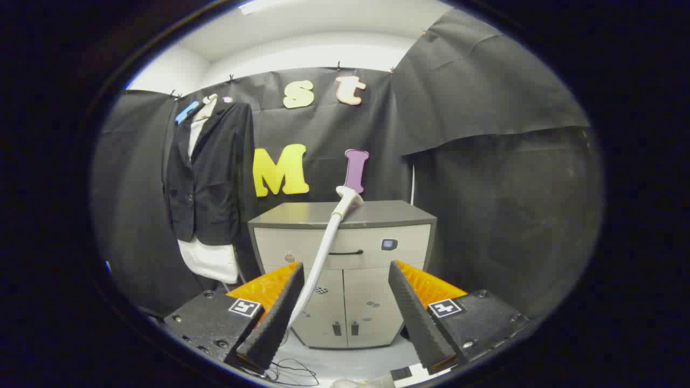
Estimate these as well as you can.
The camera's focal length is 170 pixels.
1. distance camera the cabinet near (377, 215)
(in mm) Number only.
481
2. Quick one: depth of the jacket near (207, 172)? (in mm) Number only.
455
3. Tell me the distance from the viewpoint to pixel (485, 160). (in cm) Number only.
40.2
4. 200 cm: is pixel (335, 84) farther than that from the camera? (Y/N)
N
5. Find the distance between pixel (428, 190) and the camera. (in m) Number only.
0.773
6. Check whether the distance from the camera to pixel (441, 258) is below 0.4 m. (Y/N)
N
